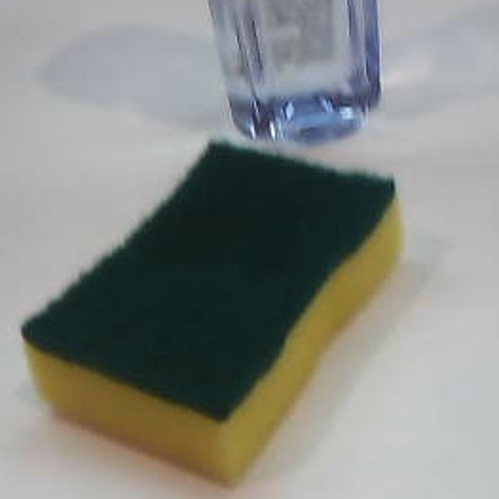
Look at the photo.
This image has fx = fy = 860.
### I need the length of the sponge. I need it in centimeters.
I'd say 10.5 cm.

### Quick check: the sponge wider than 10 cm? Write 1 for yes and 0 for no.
0

